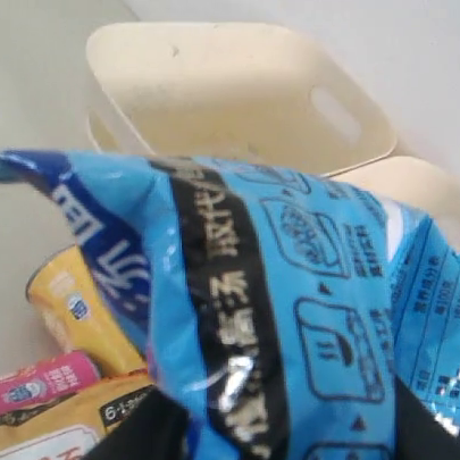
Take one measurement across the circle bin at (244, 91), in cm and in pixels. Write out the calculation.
Physical span ≈ 25.5 cm
Edge pixels: (89, 77), (379, 108)
Span in pixels = √((379 - 89)² + (108 - 77)²) = 292 px
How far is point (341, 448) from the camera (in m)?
0.076
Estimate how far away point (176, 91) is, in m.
0.522
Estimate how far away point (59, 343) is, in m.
0.370
